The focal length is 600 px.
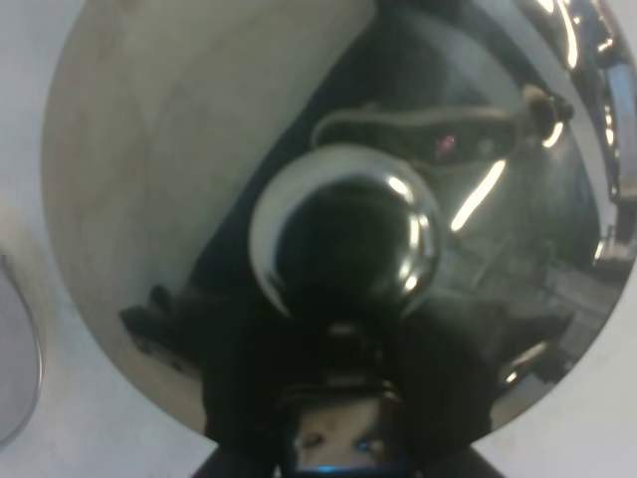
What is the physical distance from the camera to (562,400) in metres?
0.24

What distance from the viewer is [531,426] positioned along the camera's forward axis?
247 mm

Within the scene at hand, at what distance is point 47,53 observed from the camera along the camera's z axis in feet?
0.77

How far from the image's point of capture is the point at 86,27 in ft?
0.71

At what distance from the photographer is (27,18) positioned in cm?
23.7

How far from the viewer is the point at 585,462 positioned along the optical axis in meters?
0.24

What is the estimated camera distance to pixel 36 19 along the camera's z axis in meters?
0.24

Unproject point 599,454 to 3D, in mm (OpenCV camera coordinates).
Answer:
(112, 87, 243)

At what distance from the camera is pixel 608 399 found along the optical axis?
23.8cm

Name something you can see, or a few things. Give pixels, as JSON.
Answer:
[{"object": "lid knob", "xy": [342, 231]}]
